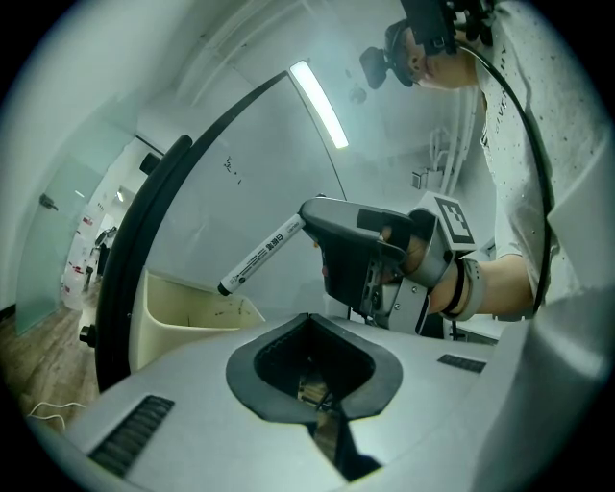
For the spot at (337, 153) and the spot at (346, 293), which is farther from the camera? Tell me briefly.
The spot at (337, 153), by depth.
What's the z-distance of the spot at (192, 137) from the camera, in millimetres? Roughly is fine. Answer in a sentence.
Its depth is about 152 millimeters.
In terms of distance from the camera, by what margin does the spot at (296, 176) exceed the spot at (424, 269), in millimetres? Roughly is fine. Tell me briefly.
by 321 millimeters
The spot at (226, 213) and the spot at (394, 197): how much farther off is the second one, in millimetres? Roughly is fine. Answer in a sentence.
My estimate is 2434 millimeters.
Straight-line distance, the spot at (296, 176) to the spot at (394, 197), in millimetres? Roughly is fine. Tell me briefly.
Roughly 2958 millimeters.
